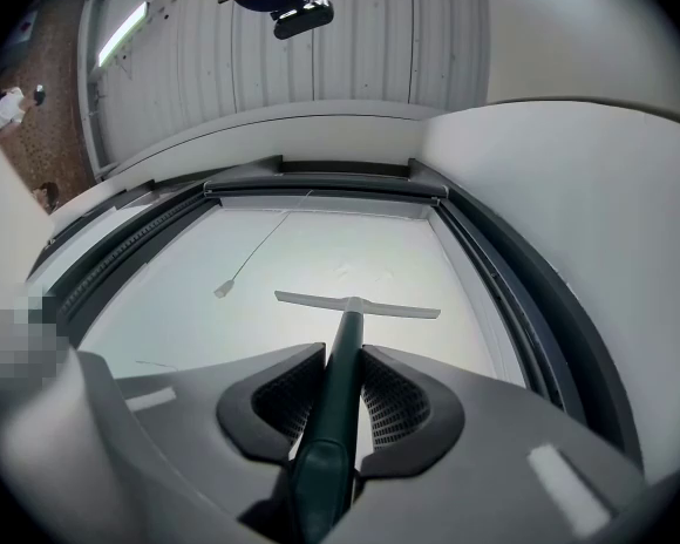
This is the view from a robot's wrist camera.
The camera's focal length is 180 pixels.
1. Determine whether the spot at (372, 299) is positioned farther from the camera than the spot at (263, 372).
Yes.
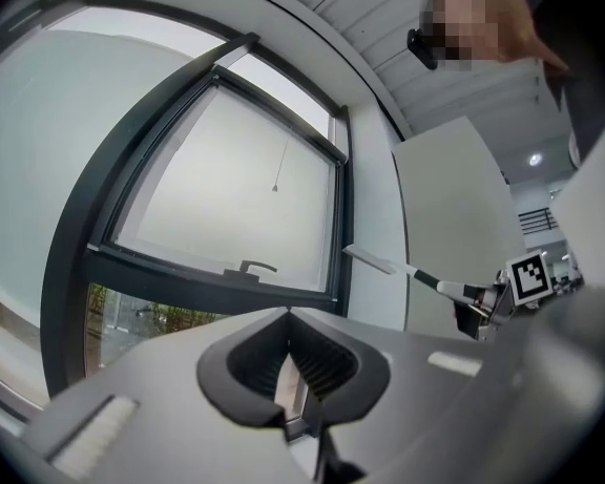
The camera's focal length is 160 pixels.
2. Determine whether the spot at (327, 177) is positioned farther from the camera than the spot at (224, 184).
Yes.
